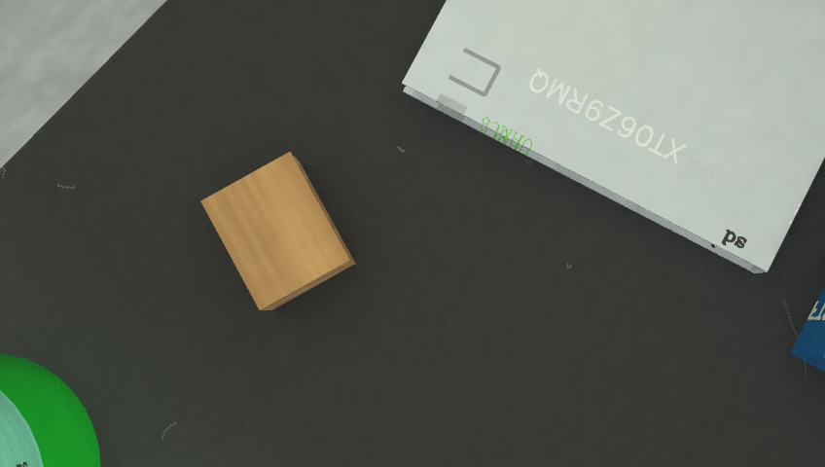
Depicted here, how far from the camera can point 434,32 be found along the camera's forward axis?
28.0 centimetres

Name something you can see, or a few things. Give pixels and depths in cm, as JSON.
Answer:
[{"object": "block", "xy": [277, 233], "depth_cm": 26.7}]

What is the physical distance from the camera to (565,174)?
0.936 ft

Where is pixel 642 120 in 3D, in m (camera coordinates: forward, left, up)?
(0.276, -0.072, 0.036)

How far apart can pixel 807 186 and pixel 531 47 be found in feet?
0.32

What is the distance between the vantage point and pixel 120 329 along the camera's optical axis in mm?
286

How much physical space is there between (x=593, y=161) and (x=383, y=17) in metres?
0.09

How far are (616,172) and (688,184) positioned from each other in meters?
0.02

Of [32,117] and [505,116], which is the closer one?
[505,116]

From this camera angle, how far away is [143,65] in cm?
29.3

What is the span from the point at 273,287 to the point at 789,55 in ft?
0.58

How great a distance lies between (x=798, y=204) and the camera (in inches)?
10.71

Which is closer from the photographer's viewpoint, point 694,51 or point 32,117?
point 694,51

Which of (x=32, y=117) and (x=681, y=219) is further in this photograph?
(x=32, y=117)

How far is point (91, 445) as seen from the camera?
0.911ft

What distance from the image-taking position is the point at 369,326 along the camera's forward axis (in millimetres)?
284

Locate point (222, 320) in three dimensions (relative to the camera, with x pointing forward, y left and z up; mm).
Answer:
(285, 62, -28)

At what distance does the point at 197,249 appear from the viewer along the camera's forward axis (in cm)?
28.7
